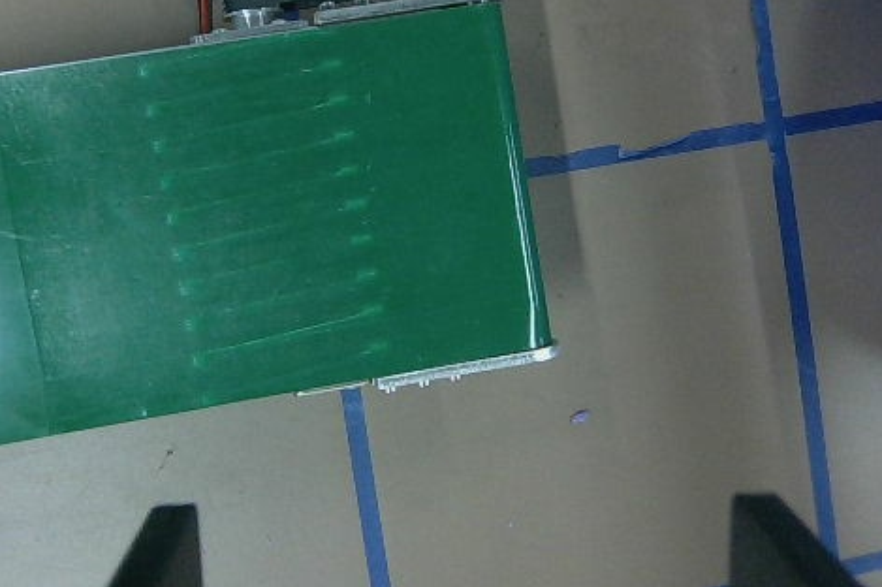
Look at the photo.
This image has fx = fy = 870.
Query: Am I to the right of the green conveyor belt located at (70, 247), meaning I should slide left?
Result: yes
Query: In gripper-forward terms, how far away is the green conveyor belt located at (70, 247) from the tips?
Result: I'd say 7.9 in.
